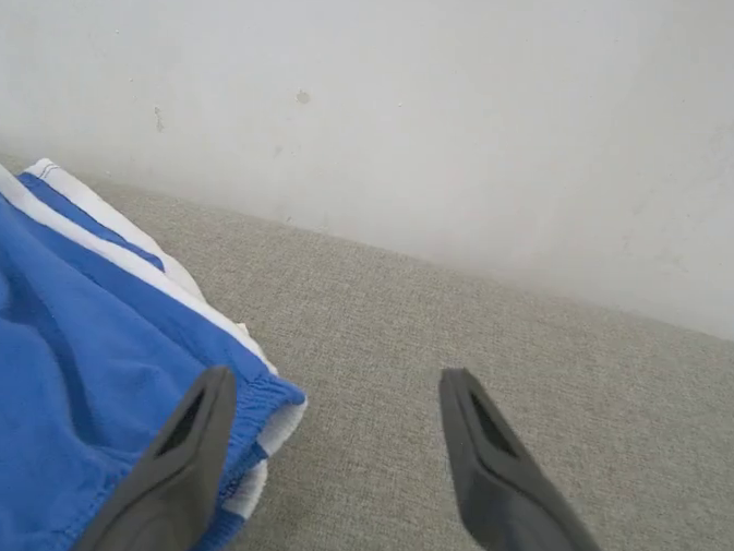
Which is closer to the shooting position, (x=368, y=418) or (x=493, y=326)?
(x=368, y=418)

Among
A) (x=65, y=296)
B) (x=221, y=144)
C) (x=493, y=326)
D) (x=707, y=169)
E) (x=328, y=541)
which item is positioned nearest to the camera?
(x=328, y=541)

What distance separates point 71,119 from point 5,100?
6.9 centimetres

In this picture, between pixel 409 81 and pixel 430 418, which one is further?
pixel 409 81

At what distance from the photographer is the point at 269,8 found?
39.7 cm

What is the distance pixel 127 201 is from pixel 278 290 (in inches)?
5.25

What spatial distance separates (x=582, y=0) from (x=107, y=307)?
0.335 m

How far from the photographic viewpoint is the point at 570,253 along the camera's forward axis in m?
0.470

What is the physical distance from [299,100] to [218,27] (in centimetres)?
7.9

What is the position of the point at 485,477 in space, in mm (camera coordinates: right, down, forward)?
(18, 31, 81)

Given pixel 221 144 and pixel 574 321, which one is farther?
pixel 221 144

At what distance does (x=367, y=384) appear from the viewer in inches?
9.71

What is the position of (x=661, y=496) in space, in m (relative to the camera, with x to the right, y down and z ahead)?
(0.127, 0.096, 0.230)

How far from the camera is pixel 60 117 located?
0.495 meters

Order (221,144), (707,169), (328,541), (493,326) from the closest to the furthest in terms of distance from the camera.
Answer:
1. (328,541)
2. (493,326)
3. (707,169)
4. (221,144)

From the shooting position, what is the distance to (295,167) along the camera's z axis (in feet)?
1.558

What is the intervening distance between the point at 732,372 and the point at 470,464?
317mm

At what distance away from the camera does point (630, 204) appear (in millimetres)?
432

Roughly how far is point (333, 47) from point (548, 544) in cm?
39.5

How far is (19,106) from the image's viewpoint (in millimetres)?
496

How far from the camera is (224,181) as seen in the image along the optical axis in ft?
1.644

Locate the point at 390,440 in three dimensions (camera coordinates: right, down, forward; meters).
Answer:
(0.010, 0.069, 0.223)

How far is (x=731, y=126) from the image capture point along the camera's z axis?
38.0cm
